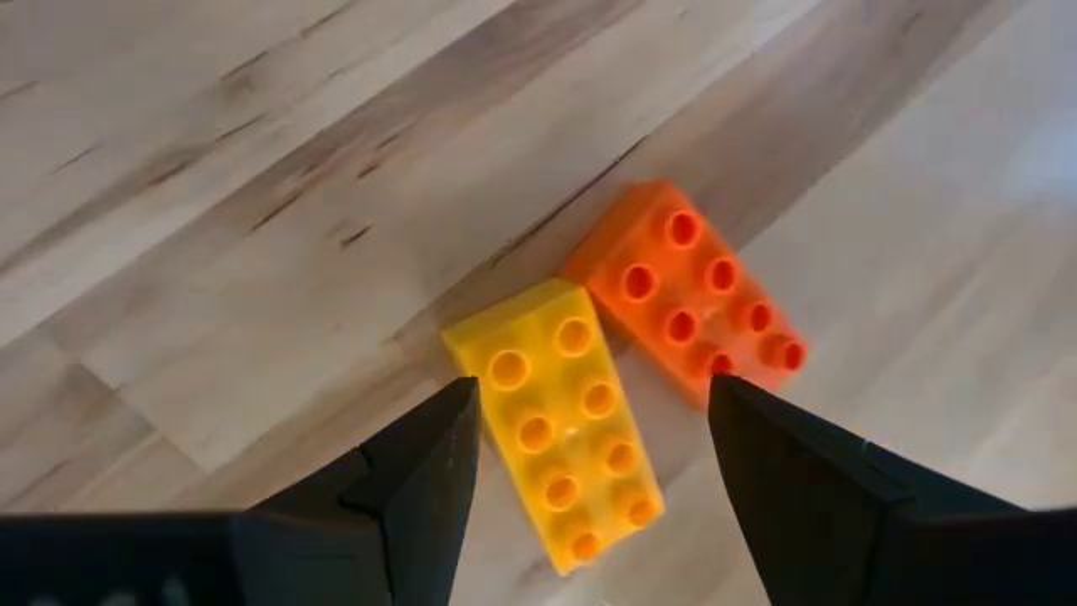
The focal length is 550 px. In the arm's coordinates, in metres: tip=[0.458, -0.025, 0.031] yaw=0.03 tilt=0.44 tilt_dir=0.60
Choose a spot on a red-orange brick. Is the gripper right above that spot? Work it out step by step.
Red-orange brick: at (690, 290)
Going straight down, the gripper lands at: (568, 378)
Error right in the picture ~ 0.033 m
Error up in the picture ~ 0.019 m
Picture right, in the arm's axes = (cos(yaw), sin(yaw)) = (cos(0.03), sin(0.03)) = (1.000, 0.030)
Picture up, in the arm's axes = (-sin(yaw), cos(yaw)) = (-0.030, 1.000)
Move = error right * picture right + error up * picture up = 0.033 * (1.000, 0.030) + 0.019 * (-0.030, 1.000) = (0.032, 0.020) m
Goal = tip + move = (0.458, -0.025) + (0.032, 0.020) = (0.490, -0.005) m
Length of the move = sqrt(0.032**2 + 0.020**2) = 0.038 m
Lined up (within 0.02 m)? 0.038 >= 0.02, so no
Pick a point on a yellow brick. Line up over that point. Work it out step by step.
Yellow brick: at (564, 419)
Going straight down, the gripper lands at: (568, 378)
Error right in the picture ~ 0.000 m
Error up in the picture ~ -0.010 m
Picture right, in the arm's axes = (cos(yaw), sin(yaw)) = (cos(0.03), sin(0.03)) = (1.000, 0.030)
Picture up, in the arm's axes = (-sin(yaw), cos(yaw)) = (-0.030, 1.000)
Move = error right * picture right + error up * picture up = 0.000 * (1.000, 0.030) + (-0.010) * (-0.030, 1.000) = (0.000, -0.010) m
Goal = tip + move = (0.458, -0.025) + (0.000, -0.010) = (0.458, -0.035) m
Length of the move = sqrt(0.000**2 + (-0.010)**2) = 0.010 m
Lined up to begin with (within 0.02 m)? 0.010 < 0.02, so yes
